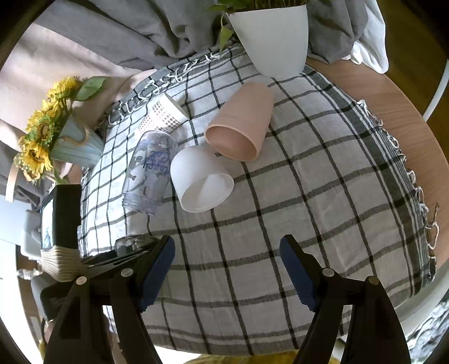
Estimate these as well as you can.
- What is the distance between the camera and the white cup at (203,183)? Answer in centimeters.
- ~19.4 cm
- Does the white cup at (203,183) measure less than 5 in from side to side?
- Yes
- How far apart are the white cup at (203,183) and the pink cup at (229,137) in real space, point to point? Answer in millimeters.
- ~79 mm
